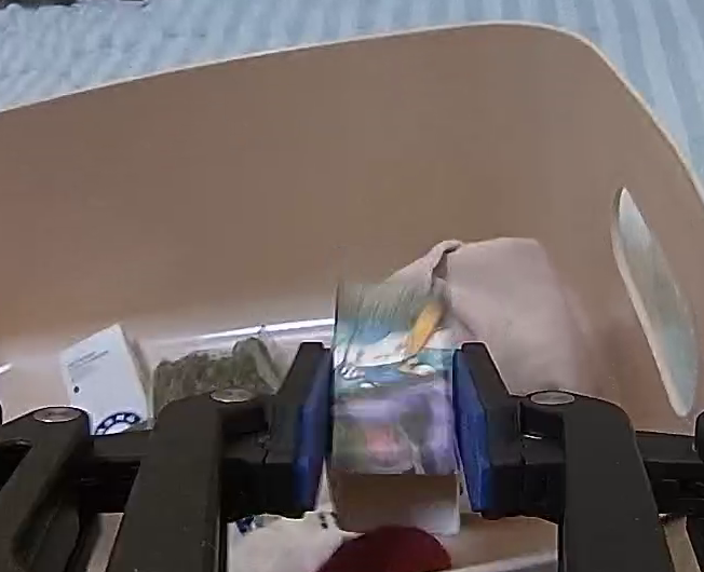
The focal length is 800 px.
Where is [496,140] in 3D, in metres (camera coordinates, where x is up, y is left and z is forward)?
(0.050, -0.050, 0.276)

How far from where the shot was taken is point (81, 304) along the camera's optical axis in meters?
0.328

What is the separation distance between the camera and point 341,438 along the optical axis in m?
0.119

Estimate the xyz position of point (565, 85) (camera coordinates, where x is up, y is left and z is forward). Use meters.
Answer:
(0.063, -0.068, 0.245)

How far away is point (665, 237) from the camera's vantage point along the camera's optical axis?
7.50 inches

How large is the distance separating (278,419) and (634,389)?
15.6 centimetres

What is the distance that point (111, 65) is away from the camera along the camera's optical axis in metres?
0.534

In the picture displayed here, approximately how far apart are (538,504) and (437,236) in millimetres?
214

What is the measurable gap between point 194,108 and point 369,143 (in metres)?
0.064

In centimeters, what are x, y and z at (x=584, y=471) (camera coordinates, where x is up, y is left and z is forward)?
(-2.0, -2.4, 8.0)

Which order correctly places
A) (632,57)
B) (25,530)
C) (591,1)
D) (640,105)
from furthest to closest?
(591,1) > (632,57) > (640,105) > (25,530)

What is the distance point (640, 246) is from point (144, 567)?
0.619ft

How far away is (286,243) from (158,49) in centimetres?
29.4

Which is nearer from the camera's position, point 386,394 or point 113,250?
point 386,394

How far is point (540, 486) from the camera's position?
93 millimetres

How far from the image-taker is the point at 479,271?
0.227 metres

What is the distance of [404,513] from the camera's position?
12.3cm

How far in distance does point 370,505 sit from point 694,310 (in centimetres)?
9.2

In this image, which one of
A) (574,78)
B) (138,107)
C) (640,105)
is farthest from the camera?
(138,107)

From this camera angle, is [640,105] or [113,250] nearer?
[640,105]

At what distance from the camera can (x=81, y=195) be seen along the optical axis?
0.298 metres

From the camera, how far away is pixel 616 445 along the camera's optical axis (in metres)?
0.085

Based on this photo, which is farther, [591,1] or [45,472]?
[591,1]
